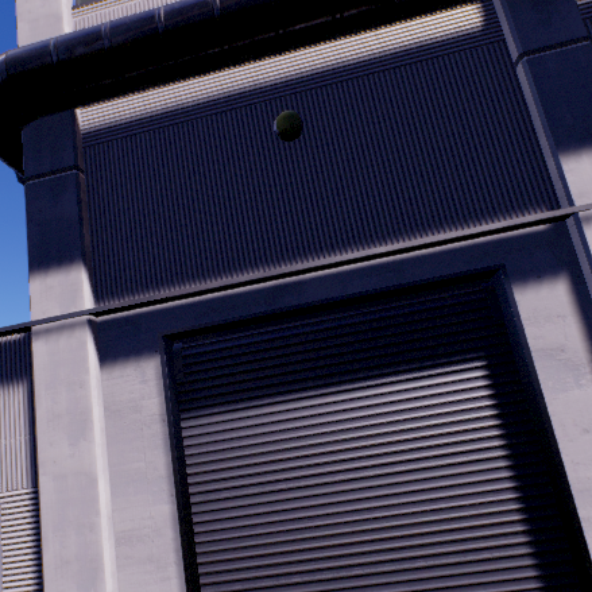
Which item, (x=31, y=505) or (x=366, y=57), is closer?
(x=31, y=505)

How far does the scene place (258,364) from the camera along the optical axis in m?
6.46

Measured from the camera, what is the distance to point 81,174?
23.8 feet

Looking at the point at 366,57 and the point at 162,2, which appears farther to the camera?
the point at 162,2

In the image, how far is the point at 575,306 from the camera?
5983mm

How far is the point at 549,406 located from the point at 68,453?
6610mm

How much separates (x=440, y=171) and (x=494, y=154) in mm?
798

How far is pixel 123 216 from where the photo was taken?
7.06 meters

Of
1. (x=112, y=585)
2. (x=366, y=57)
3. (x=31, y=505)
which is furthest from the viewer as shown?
(x=366, y=57)

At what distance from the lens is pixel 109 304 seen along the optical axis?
666 centimetres

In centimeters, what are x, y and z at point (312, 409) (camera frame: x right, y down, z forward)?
(23, 168, 620)

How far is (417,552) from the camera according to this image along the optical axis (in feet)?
18.2

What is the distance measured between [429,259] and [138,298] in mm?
4296

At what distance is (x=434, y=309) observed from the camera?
21.1 ft

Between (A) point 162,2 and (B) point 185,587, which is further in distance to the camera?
(A) point 162,2

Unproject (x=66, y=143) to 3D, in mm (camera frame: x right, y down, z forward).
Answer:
(-3851, -2511, 7301)

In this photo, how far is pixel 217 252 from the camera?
6717 millimetres

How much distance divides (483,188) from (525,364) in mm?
2593

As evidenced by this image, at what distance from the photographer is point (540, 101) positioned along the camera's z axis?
6.63m

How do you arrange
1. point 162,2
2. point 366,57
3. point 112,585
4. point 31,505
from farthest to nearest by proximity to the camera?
point 162,2 → point 366,57 → point 31,505 → point 112,585

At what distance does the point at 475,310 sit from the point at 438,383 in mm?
1190

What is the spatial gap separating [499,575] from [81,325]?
6.75m

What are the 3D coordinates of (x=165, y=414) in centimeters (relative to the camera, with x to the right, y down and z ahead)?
(-192, 176, 609)
